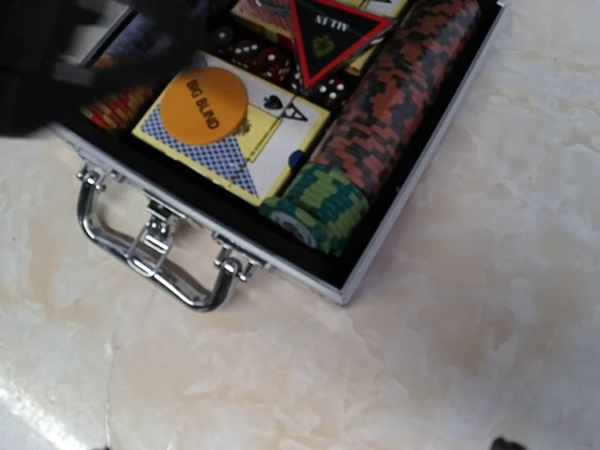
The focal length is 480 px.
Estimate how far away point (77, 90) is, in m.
0.132
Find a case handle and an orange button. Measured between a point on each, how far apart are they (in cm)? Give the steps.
Case handle: pixel (155, 238), depth ≈ 24.5 cm
Orange button: pixel (204, 102), depth ≈ 25.3 cm
Offset in the image plane ≈ 7.7 cm
Depth offset = 25.3 − 24.5 = 0.8 cm
Distance = √(offset in the image plane² + depth offset²) = √(7.7² + 0.8²) = 7.7 cm
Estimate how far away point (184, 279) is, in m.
0.253
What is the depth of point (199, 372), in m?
0.239
